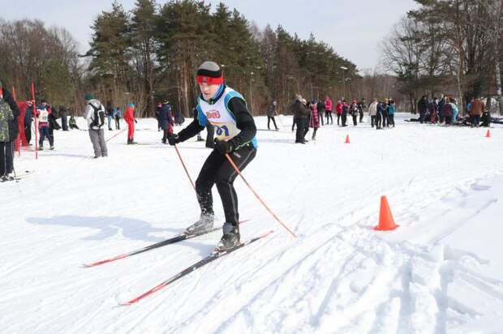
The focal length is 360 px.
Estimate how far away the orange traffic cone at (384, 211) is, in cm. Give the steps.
Opposite edges: (384, 195), (384, 230)
Actual size: about 39.4 cm
Apparent size = 230 - 195 = 35 px
Depth = focal length * actual size / apparent size = 360 * 39.4 / 35 = 405.3 cm
